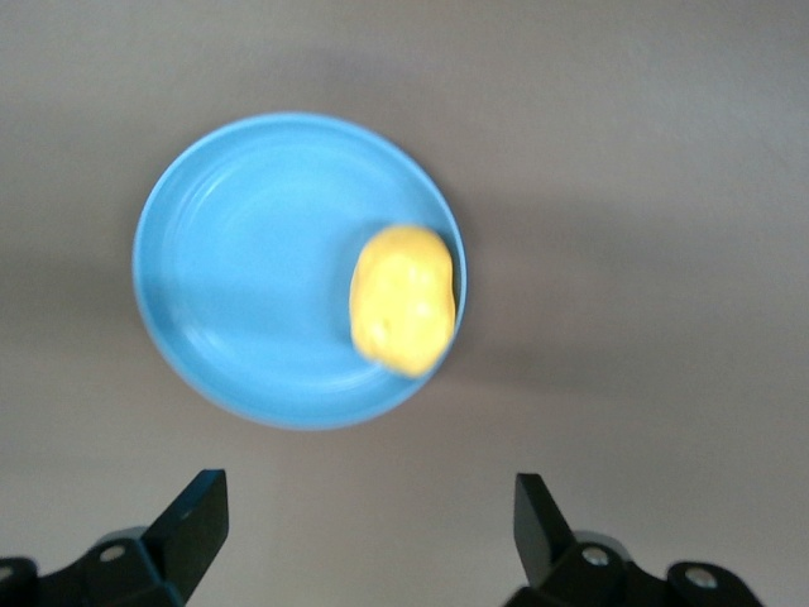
| fingers-to-light-blue plate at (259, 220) vertical offset, tool frame | 3.8 inches up |
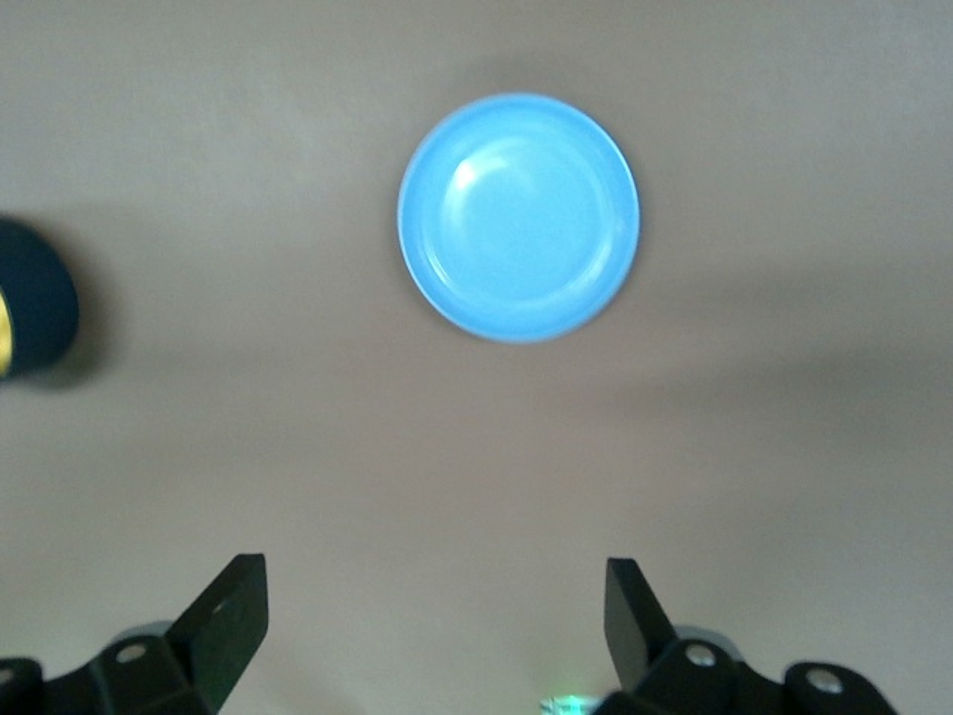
| fingers-to-light-blue plate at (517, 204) vertical offset, tool frame | 6.0 inches up |
